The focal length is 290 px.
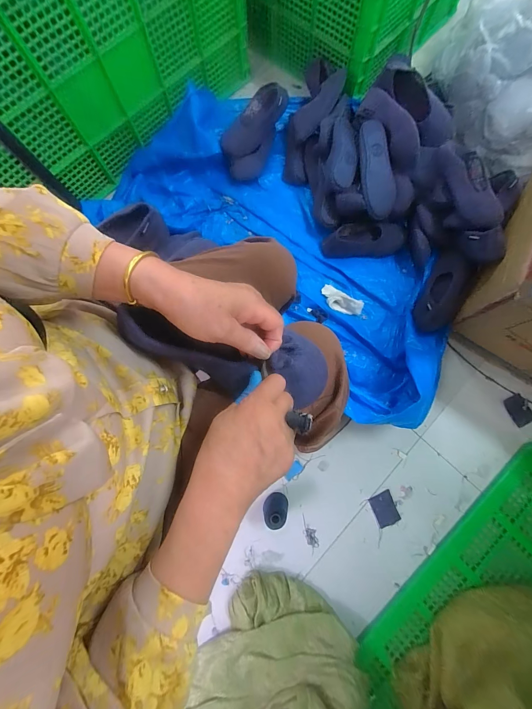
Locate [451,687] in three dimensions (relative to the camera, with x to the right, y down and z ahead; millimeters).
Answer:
(388, 695, 603)

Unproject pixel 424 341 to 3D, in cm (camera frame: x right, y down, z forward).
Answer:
(42.6, -3.3, 77.5)

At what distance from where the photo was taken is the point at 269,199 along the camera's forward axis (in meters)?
0.953

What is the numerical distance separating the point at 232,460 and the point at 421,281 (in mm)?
827

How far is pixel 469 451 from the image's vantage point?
794mm

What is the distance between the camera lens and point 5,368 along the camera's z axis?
17.7 cm

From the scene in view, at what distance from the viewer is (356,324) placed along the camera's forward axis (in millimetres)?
866

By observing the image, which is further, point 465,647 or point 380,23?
point 380,23

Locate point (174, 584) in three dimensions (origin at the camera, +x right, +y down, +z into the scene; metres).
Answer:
(-0.071, 0.181, 0.231)

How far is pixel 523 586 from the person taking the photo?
0.712 metres

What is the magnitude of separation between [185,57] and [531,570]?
1696 millimetres

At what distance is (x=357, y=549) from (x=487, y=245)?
837 millimetres

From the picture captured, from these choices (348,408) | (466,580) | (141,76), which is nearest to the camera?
(348,408)

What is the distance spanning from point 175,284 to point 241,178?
86.1 cm

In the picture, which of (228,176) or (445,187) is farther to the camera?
(228,176)

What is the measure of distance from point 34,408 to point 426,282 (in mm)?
921

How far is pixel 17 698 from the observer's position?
143 millimetres

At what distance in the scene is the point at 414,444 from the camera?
803mm

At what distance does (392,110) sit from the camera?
0.760m

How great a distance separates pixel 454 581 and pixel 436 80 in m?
1.530

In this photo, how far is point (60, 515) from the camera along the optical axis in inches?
7.27

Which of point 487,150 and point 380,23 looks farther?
point 487,150

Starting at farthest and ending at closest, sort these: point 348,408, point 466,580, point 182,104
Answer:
1. point 182,104
2. point 466,580
3. point 348,408
